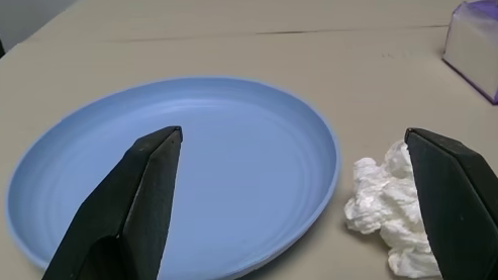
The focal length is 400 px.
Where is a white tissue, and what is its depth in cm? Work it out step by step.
Pixel: (384, 204)
Edge pixels: (370, 158), (400, 275)
Span in pixels = √((400 − 370)² + (275 − 158)²) = 121 px
Physical span ≈ 5.8 cm
Distance from the camera = focal length × physical span ÷ span in pixels = 400 × 5.8 ÷ 121 = 19.2 cm
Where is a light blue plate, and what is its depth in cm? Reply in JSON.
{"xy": [261, 161], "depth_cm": 25.9}
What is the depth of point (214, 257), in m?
0.194
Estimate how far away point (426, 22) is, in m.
0.490
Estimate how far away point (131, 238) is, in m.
0.080
